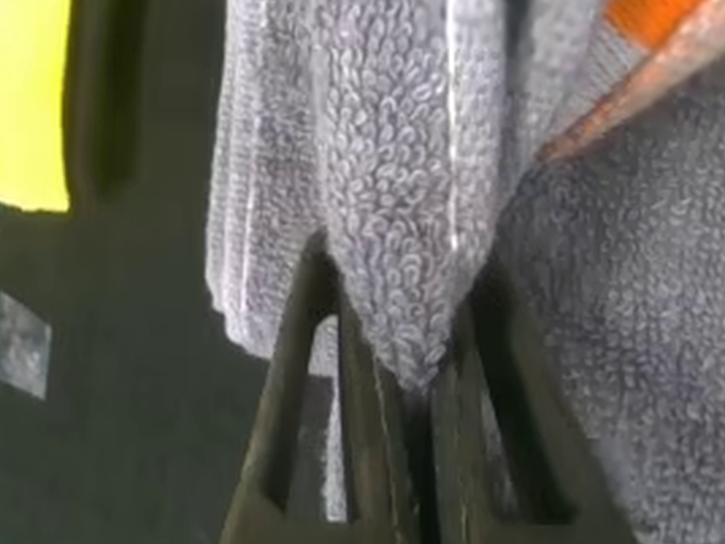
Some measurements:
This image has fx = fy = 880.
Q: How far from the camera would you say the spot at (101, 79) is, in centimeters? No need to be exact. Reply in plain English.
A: The spot at (101, 79) appears at a camera distance of 19 centimeters.
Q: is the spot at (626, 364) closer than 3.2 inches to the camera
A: no
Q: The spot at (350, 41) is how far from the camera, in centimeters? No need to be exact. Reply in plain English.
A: Relative to the camera, the spot at (350, 41) sits at a depth of 11 centimeters.
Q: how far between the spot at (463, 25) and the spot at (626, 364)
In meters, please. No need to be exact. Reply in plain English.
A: A straight line from the spot at (463, 25) to the spot at (626, 364) would be 0.08 meters long.
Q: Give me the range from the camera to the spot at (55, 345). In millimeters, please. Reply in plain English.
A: The spot at (55, 345) appears at a camera distance of 224 millimeters.
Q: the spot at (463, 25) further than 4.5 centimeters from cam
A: yes
